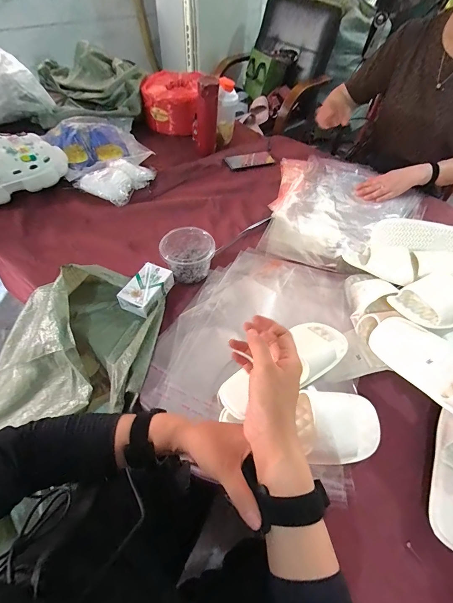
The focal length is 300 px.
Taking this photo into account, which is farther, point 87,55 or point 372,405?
point 87,55

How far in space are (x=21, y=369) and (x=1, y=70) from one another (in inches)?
36.44

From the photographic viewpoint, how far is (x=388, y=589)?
378 millimetres

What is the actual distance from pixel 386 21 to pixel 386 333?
70.90 inches

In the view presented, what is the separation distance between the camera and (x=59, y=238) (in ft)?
2.335

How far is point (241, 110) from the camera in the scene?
5.232ft

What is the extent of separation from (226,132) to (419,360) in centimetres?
90.9

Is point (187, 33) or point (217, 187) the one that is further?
point (187, 33)

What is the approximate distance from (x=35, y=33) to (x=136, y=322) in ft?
6.057

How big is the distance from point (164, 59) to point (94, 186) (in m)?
1.509

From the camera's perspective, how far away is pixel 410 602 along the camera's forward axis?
1.211ft

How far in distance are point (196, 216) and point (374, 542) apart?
728 millimetres

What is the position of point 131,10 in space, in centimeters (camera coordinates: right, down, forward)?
(-59.1, -180.6, 183.9)

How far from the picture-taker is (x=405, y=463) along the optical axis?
457 millimetres

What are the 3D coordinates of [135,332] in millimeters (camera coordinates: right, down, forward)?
(-172, 59, 564)

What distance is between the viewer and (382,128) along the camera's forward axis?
97.2 centimetres

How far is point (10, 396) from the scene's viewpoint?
615 mm

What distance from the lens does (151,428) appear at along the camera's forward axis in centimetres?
33.6

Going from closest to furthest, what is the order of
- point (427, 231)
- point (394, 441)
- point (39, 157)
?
point (394, 441), point (427, 231), point (39, 157)

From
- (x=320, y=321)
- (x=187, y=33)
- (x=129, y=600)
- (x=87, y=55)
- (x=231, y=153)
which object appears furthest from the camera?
(x=187, y=33)

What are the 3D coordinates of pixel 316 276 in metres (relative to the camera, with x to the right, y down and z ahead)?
(0.203, -0.056, 0.669)

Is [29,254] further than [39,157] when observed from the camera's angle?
No

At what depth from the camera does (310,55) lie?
1504mm
